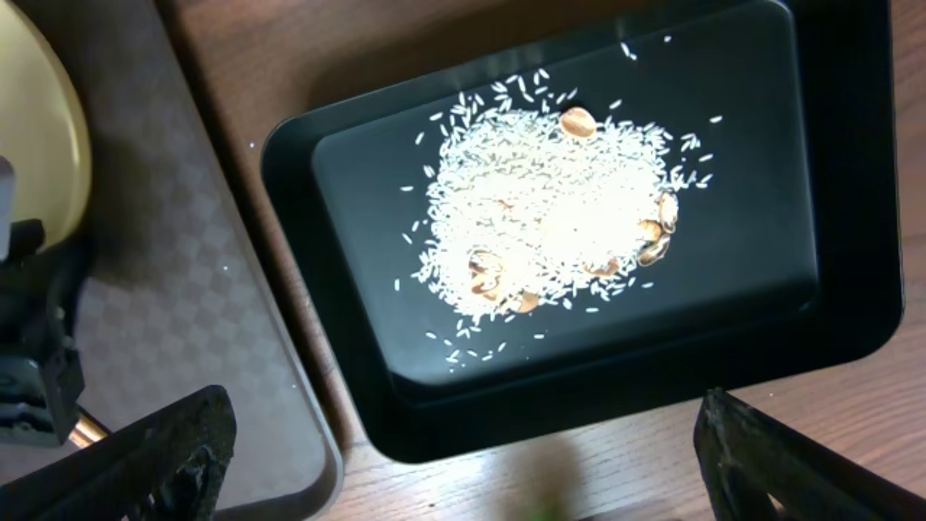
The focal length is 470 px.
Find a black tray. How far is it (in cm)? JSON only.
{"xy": [724, 174], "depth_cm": 24.1}
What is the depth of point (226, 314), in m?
0.270
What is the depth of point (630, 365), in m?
0.267
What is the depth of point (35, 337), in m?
0.182
